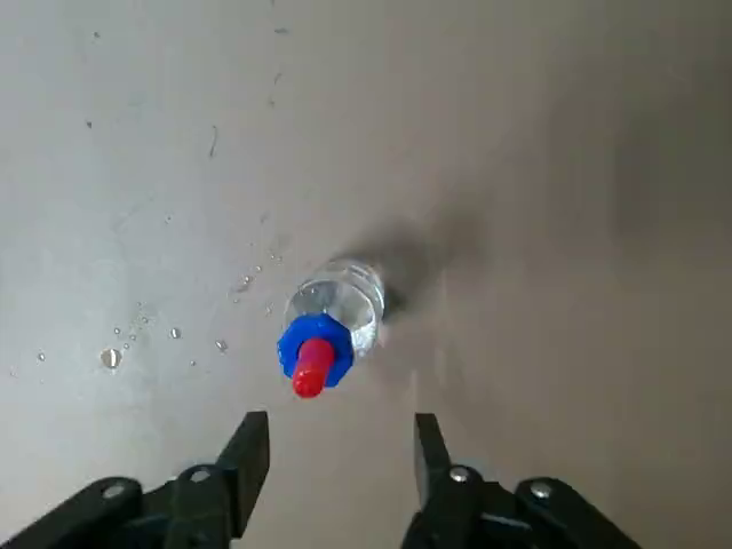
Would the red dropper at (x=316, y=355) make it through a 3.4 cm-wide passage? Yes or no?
Yes

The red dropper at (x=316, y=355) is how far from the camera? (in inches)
7.5 in

